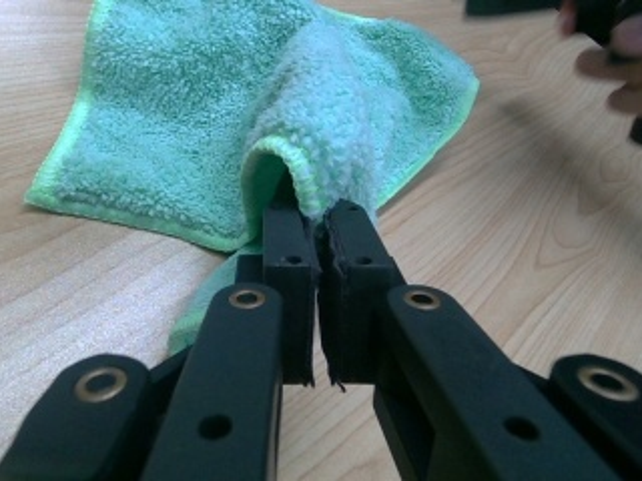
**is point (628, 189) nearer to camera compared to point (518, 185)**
no

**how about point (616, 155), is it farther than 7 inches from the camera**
yes

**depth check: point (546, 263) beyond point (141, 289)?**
yes

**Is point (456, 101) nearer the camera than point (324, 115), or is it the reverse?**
point (324, 115)

